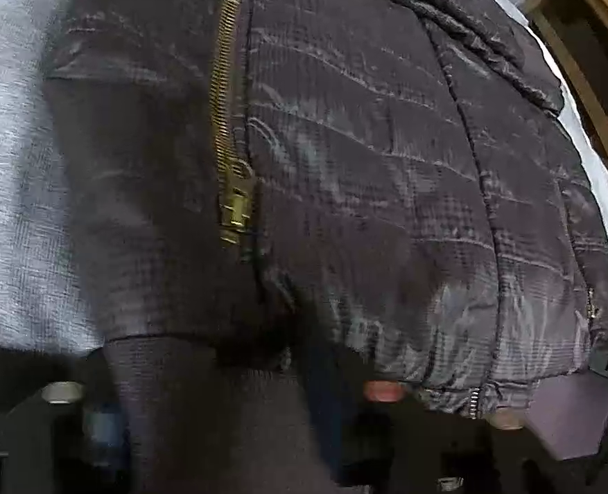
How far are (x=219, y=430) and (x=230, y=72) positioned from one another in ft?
0.443

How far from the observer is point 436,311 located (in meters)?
0.177

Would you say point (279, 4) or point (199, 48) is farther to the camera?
point (279, 4)

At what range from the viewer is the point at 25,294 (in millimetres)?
117

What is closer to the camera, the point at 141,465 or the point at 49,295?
the point at 141,465

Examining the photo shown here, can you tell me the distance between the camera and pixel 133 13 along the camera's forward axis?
148 mm

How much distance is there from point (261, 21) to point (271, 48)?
2.0 cm

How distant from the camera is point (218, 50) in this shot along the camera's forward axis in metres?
0.164

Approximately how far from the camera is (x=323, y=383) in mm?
101

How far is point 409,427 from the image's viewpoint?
79mm

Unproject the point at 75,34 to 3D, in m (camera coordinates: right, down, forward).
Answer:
(-0.088, -0.084, 0.136)

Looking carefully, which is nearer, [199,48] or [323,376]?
[323,376]

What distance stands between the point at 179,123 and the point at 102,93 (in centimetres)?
3.1

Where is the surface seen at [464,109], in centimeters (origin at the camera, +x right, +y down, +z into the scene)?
(11.4, -9.0, 26.9)

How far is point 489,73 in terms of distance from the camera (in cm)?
34.1

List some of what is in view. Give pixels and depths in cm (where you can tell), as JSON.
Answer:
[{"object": "black quilted jacket", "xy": [358, 107], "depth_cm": 19.9}, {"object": "brass pocket zipper", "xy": [228, 113]}]

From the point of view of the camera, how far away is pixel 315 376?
0.107m

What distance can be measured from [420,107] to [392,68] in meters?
0.028
